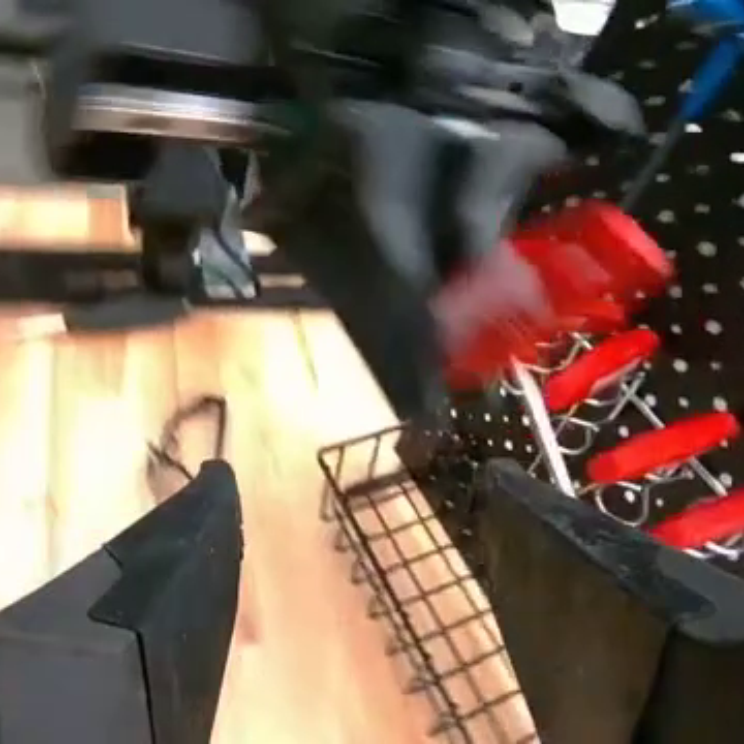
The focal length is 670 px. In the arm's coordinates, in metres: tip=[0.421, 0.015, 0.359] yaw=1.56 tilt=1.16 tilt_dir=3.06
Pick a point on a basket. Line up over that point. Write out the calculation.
Basket: pixel (420, 569)
Spot straight below the gripper: below the picture
Error right in the picture: about 0.141 m
Error up in the picture: about 0.202 m
Picture right, in the arm's axes = (cos(yaw), sin(yaw)) = (cos(1.56), sin(1.56)) = (0.011, 1.000)
Picture up, in the arm's axes = (-sin(yaw), cos(yaw)) = (-1.000, 0.011)
Move = error right * picture right + error up * picture up = 0.141 * (0.011, 1.000) + 0.202 * (-1.000, 0.011) = (-0.200, 0.143) m
New position = tip + move = (0.421, 0.015) + (-0.200, 0.143) = (0.221, 0.158) m
Length of the move = sqrt((-0.200)^2 + 0.143^2) = 0.246 m
Lined up before the move (within 0.02 m)? 0.246 >= 0.02, so no
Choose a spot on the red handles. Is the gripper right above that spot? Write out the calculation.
Red handles: pixel (658, 443)
Spot straight below the gripper: below the picture
Error right in the picture: about 0.158 m
Error up in the picture: about 0.116 m
Picture right, in the arm's axes = (cos(yaw), sin(yaw)) = (cos(1.56), sin(1.56)) = (0.011, 1.000)
Picture up, in the arm's axes = (-sin(yaw), cos(yaw)) = (-1.000, 0.011)
Move = error right * picture right + error up * picture up = 0.158 * (0.011, 1.000) + 0.116 * (-1.000, 0.011) = (-0.114, 0.159) m
New position = tip + move = (0.421, 0.015) + (-0.114, 0.159) = (0.307, 0.174) m
Length of the move = sqrt((-0.114)^2 + 0.159^2) = 0.196 m
Lined up (within 0.02 m)? 0.196 >= 0.02, so no
